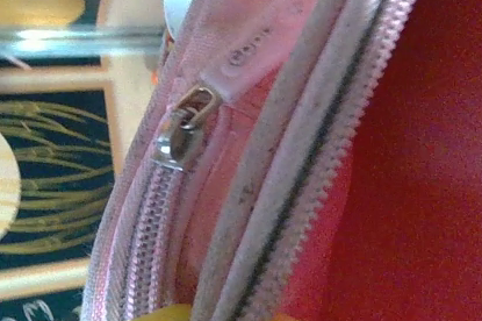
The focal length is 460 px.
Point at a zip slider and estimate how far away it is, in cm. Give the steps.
Position in the image: (180, 134)
Endpoints: (166, 166), (205, 85)
Span in the image = √((205 − 166)² + (166 − 85)²) = 90 px
Real span ≈ 1.9 cm
Distance = focal length × real span / span in the image = 460 × 1.9 / 90 = 9.7 cm
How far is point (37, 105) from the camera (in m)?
0.820
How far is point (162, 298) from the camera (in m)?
0.093
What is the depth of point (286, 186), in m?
0.065
